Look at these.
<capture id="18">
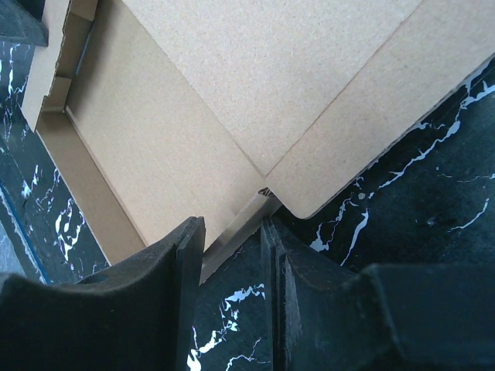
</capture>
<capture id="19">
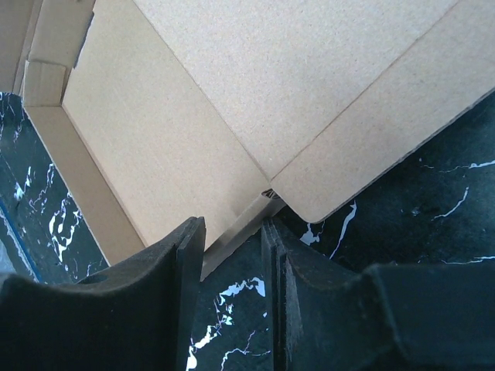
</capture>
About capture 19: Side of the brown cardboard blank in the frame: left.
